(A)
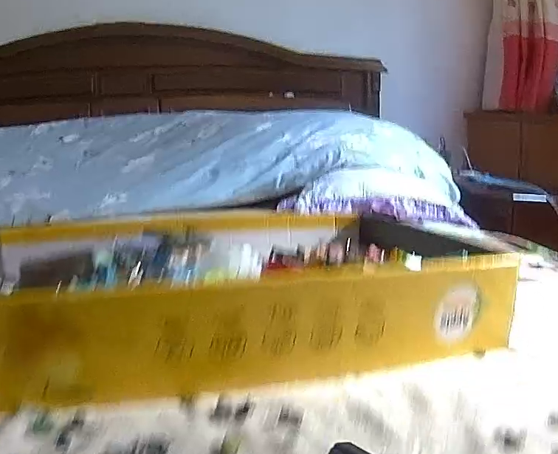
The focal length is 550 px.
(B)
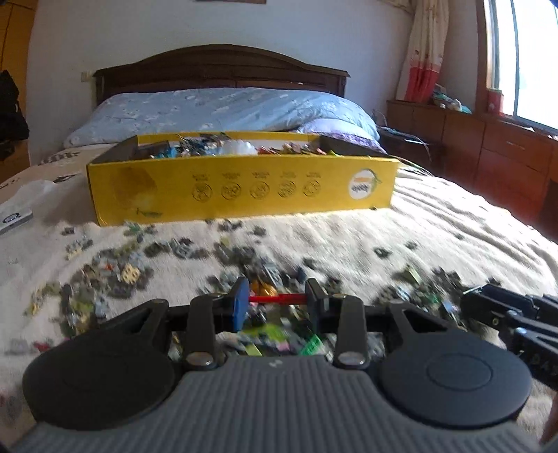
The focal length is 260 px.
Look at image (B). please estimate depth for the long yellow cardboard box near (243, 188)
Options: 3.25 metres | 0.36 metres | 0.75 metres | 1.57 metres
0.36 metres
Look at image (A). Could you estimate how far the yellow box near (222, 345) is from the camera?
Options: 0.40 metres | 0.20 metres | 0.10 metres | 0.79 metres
0.40 metres
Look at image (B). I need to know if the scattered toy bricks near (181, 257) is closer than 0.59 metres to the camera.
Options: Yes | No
Yes
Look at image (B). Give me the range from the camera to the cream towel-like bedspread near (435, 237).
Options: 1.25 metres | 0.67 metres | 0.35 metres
0.35 metres
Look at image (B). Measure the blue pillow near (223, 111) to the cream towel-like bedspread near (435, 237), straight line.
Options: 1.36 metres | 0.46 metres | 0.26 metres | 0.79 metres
1.36 metres
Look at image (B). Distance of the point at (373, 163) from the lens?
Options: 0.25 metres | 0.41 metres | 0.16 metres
0.41 metres
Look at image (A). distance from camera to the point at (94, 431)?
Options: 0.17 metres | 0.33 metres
0.33 metres
